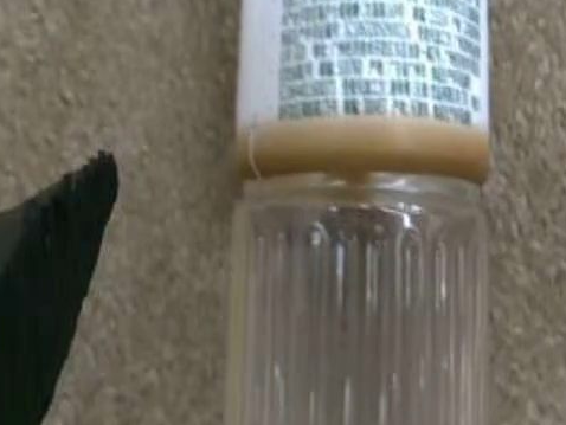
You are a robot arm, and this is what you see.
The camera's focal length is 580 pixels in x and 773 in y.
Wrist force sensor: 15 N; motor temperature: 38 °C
how far away is the printed label located at (362, 104) from the surface at (544, 225)
Answer in meters. Round it. Leave out the unit. 0.09
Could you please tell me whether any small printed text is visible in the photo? Yes, there is small printed text near the top of the photo.
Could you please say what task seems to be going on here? The gripper seems to be approaching a bottle-like container, perhaps to pick it up, though the exact task isn't certain.
Which sits closer to the camera, the surface at (544, 225) or the surface at (377, 73), in this frame? surface at (377, 73)
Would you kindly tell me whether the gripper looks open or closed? It appears to be open.
Work out how far the printed label located at (362, 104) is from the camera's viewpoint. Answer in meters. Round it. Leave out the unit. 0.12
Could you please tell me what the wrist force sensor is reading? The wrist force sensor is reading 15 N.
